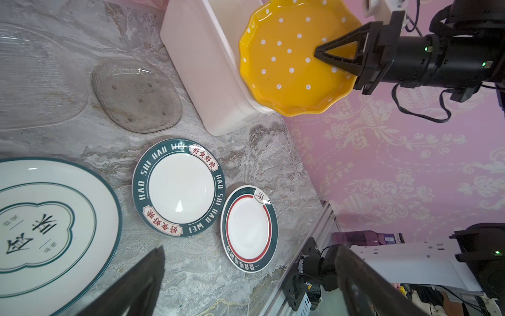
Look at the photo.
The HAO SHI HAO WEI plate at pixel (177, 184) measures 0.177 m across.
The lettered plate at pixel (250, 229) is at a depth of 0.435 m.
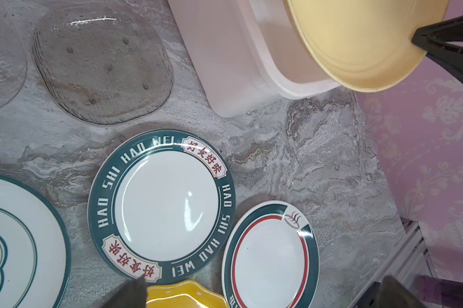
The HAO SHI HAO WEI plate at pixel (162, 189) is at a depth of 0.346 m.
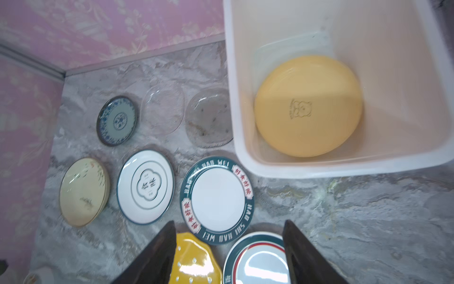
The pale yellow plate at pixel (85, 184) is at a depth of 0.488 m.
